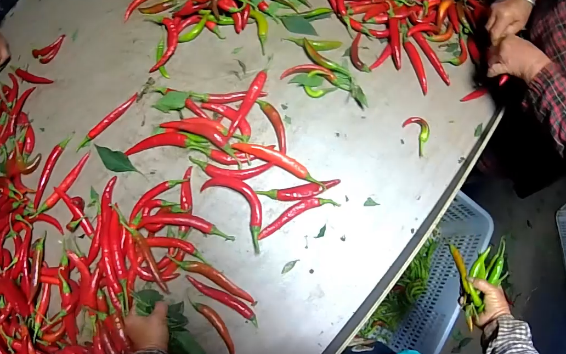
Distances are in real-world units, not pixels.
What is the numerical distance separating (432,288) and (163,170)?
3.384 ft

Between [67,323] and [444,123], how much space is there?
0.791 m

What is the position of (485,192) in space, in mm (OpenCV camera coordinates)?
(953, 41, 1393)

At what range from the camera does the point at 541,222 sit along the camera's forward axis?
1.394m

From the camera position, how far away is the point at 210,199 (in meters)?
0.555

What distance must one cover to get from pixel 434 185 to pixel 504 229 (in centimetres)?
109.2

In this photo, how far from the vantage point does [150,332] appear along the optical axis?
44.6 cm

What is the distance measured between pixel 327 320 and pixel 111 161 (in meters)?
0.470

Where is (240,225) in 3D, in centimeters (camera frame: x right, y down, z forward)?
(-6.9, 7.7, 54.5)

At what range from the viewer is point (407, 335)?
3.548 ft

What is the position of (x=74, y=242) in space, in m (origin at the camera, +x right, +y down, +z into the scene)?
(-0.386, 0.103, 0.526)

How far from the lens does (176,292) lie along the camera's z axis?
522 millimetres

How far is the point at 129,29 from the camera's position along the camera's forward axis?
60.9 cm

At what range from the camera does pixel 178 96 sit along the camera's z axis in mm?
562

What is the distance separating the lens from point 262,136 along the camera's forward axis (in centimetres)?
57.7

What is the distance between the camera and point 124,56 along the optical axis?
599 millimetres

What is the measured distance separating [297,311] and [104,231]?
0.351 m

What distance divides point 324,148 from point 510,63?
0.361m
